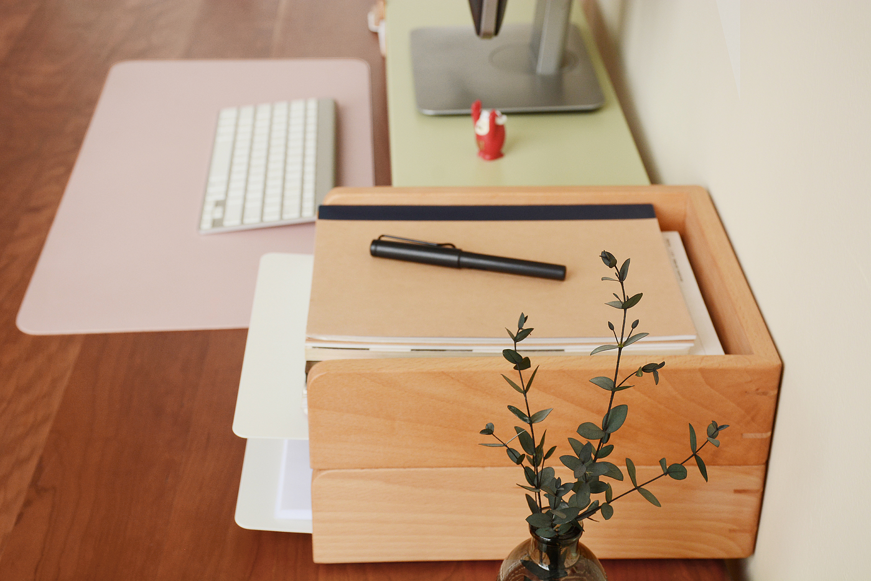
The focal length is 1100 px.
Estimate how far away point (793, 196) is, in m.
0.702
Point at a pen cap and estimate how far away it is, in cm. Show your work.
Position in the image: (416, 252)
Edge pixels: (369, 246), (459, 258)
Size in the image = √((459 − 369)² + (258 − 246)²) = 91 px
Actual size ≈ 6.6 cm
Depth = focal length × actual size ÷ size in the image = 1100 × 6.6 ÷ 91 = 79.8 cm
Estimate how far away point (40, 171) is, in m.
1.198
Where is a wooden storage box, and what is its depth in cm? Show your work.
Position in the image: (448, 402)
Edge pixels: (315, 468), (779, 370)
Size in the image = √((779 − 315)² + (468 − 370)²) = 474 px
Actual size ≈ 31.9 cm
Depth = focal length × actual size ÷ size in the image = 1100 × 31.9 ÷ 474 = 74.0 cm
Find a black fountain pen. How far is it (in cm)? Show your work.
Position in the image: (460, 259)
Edge pixels: (371, 245), (564, 272)
Size in the image = √((564 − 371)² + (272 − 245)²) = 195 px
Actual size ≈ 14.1 cm
Depth = focal length × actual size ÷ size in the image = 1100 × 14.1 ÷ 195 = 79.5 cm
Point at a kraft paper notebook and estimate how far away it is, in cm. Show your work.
Position in the image: (489, 298)
Edge pixels: (313, 285), (674, 277)
Size in the image = √((674 − 313)² + (285 − 277)²) = 361 px
Actual size ≈ 25.7 cm
Depth = focal length × actual size ÷ size in the image = 1100 × 25.7 ÷ 361 = 78.3 cm
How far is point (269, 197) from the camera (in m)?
1.117
